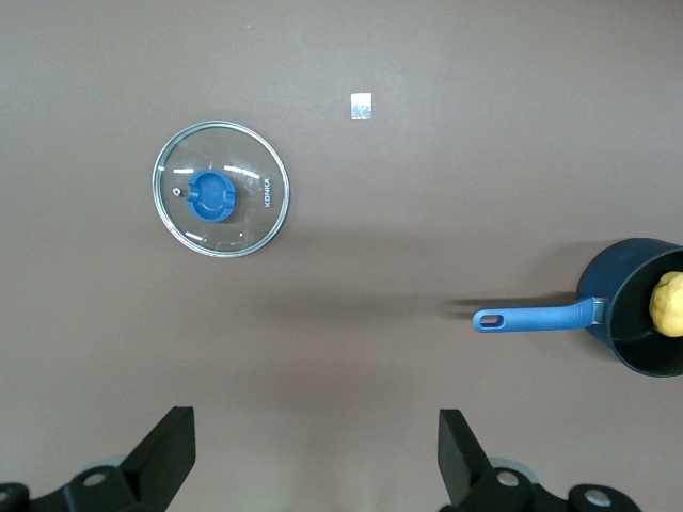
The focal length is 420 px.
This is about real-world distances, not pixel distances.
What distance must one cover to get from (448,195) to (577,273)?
0.216 meters

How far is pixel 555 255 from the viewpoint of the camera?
561mm

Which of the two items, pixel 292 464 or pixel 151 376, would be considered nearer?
pixel 151 376

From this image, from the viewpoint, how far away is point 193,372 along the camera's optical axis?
0.592 m

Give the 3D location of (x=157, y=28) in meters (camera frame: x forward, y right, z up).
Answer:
(0.478, -0.219, 0.271)

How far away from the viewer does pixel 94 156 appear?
1.682ft

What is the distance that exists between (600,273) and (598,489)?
1.696 ft

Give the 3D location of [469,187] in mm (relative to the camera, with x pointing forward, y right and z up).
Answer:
(534, 161, 95)

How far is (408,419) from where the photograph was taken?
0.620 metres

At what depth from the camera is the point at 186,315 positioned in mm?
570

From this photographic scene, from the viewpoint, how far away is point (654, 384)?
616mm

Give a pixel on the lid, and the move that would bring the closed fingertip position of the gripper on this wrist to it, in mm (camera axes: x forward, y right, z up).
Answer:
[221, 204], offset (325, -136, 129)

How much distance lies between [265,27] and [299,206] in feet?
0.700

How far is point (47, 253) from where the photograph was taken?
1.780ft

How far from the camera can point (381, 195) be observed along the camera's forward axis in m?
0.534

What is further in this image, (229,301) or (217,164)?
(229,301)

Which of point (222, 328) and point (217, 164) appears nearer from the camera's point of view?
point (217, 164)

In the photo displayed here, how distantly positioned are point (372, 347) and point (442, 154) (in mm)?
279

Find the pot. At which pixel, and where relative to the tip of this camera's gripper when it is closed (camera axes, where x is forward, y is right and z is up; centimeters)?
(629, 320), offset (40.0, 40.1, -2.0)

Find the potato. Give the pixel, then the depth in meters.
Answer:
[667,304], 0.518 meters
